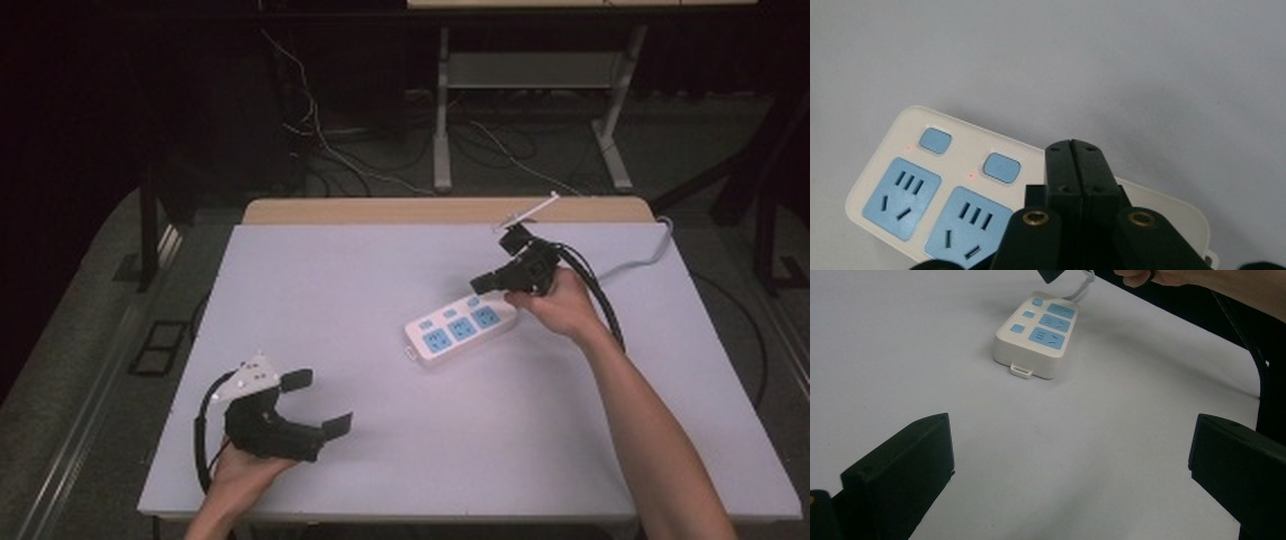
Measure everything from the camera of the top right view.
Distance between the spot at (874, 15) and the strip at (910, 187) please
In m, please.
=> Close to 0.190m.
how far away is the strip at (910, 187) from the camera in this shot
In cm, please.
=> That's 15.8cm.
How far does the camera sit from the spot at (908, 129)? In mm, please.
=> Estimated at 174mm.
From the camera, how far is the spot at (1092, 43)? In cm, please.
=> The camera is 20.5cm from the spot at (1092, 43).
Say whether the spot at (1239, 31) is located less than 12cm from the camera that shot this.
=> No.
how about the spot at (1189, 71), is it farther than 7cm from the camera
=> Yes.
